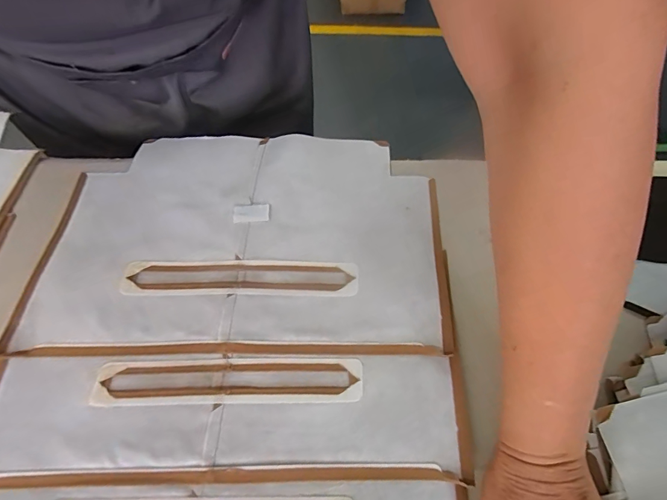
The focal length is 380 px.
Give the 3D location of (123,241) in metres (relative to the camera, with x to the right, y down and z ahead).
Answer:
(-0.188, -0.008, 0.366)

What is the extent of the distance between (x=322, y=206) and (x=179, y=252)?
5.34 inches

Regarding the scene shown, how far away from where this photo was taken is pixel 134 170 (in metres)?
0.41

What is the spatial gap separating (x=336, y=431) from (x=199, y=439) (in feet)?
0.32

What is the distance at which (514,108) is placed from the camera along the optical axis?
14.8 centimetres

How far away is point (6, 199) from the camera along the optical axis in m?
0.40

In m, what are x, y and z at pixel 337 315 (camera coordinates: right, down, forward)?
(0.005, 0.055, 0.317)

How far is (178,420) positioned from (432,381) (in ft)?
0.61

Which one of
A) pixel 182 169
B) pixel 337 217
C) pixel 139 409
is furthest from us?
pixel 182 169

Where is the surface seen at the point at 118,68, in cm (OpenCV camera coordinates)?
(-20.7, -17.7, 39.4)

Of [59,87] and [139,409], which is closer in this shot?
[139,409]

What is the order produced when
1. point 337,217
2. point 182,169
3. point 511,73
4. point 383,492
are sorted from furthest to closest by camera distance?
point 182,169 → point 337,217 → point 383,492 → point 511,73

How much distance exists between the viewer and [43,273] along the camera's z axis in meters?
0.35

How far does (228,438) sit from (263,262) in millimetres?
140

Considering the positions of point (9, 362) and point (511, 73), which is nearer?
point (511, 73)

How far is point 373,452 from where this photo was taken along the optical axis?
26.7 centimetres

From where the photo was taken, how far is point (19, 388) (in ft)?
1.01

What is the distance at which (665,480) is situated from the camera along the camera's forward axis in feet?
0.71

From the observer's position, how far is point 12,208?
387 millimetres

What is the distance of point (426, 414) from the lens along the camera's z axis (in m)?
0.28

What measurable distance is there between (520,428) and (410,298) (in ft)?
0.43

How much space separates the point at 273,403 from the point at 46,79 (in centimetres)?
42.8

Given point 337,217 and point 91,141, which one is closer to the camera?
point 337,217
